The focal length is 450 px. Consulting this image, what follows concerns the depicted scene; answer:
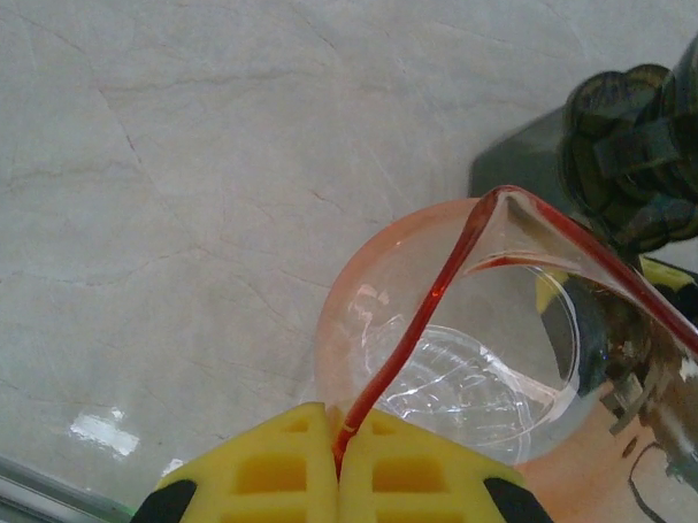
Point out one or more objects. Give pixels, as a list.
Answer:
- orange dripper (434, 363)

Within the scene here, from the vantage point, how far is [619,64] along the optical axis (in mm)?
353

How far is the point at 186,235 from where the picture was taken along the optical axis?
266mm

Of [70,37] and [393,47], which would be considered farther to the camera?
[393,47]

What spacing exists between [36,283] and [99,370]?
6.0 cm

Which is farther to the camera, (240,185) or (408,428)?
(240,185)

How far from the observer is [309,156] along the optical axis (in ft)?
0.944

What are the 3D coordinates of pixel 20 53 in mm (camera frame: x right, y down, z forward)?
(-188, -119, 250)

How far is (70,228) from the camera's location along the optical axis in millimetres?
250

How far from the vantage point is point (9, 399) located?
0.236 m

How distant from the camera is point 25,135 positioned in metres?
0.247

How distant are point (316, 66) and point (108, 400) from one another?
0.240 meters

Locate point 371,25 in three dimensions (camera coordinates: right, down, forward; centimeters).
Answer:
(1.6, -16.0, 30.5)

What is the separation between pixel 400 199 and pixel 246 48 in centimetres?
13.8

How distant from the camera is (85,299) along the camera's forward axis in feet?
0.818

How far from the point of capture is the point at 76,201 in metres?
0.252

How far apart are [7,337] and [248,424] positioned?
141 mm

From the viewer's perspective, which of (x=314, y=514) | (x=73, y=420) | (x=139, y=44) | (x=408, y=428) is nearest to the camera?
(x=314, y=514)
